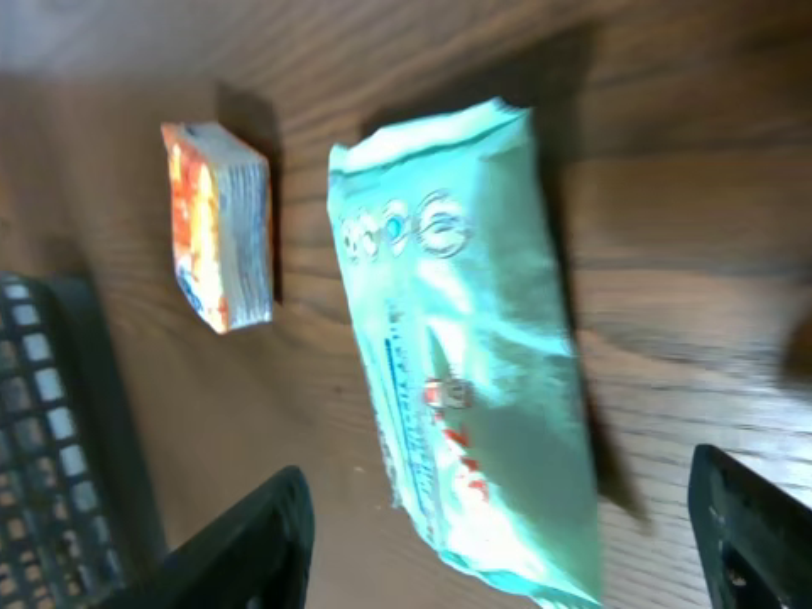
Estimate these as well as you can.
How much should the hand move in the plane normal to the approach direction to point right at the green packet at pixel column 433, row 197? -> left 0.012 metres / up 0.041 metres
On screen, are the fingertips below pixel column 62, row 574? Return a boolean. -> false
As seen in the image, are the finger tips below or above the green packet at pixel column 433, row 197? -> below
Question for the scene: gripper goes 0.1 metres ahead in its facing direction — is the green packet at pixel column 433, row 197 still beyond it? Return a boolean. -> false
